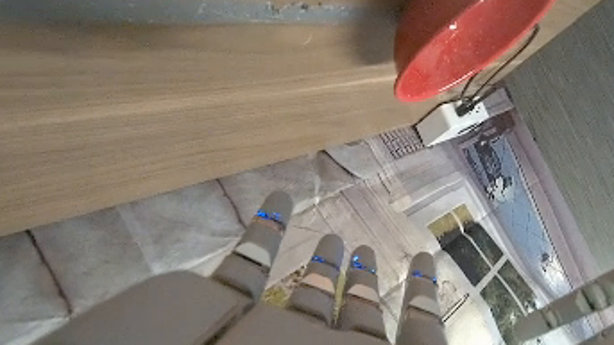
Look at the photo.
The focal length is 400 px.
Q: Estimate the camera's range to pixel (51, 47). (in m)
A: Approximately 0.24 metres.
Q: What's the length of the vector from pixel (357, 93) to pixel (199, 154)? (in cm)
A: Around 18 centimetres.
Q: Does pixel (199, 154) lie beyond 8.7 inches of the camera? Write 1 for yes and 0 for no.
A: 1
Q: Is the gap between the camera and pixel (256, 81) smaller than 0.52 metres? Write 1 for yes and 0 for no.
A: 1
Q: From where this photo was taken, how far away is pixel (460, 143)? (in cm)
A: Somewhere near 78 centimetres.
